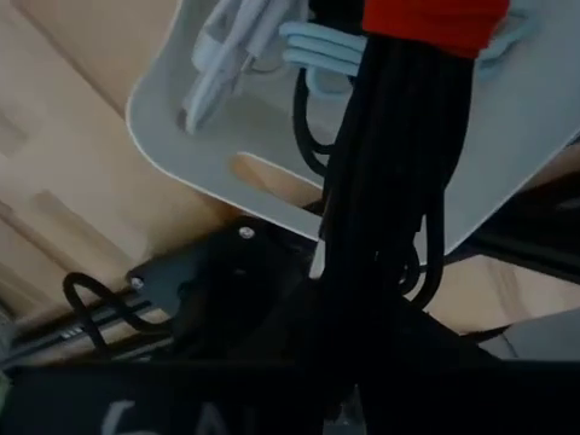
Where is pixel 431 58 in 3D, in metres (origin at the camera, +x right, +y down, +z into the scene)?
(0.025, -0.028, 0.068)

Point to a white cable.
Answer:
[225,48]

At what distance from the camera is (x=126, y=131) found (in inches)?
9.31

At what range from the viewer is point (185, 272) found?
0.281m

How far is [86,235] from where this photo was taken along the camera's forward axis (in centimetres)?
29.4

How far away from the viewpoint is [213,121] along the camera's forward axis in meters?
0.164

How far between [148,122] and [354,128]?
97mm

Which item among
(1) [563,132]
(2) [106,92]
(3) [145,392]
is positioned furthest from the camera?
(2) [106,92]

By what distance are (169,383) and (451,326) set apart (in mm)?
334

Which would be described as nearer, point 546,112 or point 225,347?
point 546,112

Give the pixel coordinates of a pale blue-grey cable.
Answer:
(323, 54)

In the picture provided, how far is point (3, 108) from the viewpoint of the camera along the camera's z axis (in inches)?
9.22

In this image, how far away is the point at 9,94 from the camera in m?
0.228

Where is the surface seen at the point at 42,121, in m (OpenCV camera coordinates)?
(-0.147, -0.057, 0.238)

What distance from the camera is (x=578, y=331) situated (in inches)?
12.30

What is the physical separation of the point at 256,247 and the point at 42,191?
0.151 meters

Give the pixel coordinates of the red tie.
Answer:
(438,18)

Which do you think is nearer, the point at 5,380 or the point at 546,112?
the point at 546,112

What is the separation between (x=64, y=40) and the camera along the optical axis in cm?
20.6

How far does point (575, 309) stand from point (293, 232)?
237 millimetres
